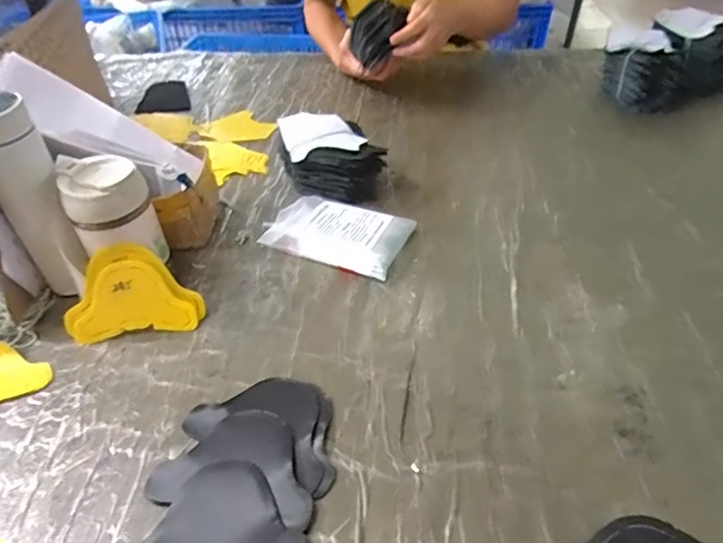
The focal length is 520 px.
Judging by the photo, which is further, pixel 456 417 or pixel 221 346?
pixel 221 346

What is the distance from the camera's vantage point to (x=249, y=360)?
546 millimetres

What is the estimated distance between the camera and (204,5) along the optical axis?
221.4cm

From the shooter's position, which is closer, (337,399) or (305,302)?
(337,399)

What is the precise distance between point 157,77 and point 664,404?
104.2 centimetres

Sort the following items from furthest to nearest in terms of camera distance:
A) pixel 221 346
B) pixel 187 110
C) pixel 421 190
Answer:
pixel 187 110
pixel 421 190
pixel 221 346

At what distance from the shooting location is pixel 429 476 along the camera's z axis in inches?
17.47

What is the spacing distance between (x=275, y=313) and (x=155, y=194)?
20.8 cm

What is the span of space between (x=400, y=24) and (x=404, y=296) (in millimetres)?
501

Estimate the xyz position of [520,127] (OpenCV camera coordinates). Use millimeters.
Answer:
(267, -241, 879)

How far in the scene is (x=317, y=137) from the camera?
2.382 ft

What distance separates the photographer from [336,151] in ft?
2.30

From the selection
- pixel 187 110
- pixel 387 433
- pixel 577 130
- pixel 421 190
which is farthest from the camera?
pixel 187 110

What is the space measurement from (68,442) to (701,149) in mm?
894

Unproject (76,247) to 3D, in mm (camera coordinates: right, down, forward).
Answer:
(-323, -28, 593)

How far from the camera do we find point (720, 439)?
453mm

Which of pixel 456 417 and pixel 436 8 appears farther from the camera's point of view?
pixel 436 8

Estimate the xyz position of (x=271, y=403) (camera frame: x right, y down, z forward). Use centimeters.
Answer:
(-8.4, 12.5, 49.3)

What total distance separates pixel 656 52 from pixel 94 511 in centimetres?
94.2

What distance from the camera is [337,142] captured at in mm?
713

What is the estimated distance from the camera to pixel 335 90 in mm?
992

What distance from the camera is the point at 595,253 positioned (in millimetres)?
638

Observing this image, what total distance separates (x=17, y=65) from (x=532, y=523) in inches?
28.69
